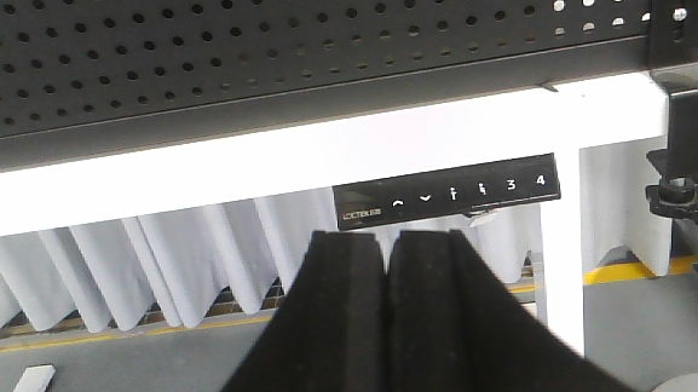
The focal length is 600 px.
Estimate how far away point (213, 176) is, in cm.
35.4
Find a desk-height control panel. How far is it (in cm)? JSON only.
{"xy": [449, 196], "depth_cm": 34.3}
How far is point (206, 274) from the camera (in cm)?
135.4
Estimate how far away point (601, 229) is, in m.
1.29
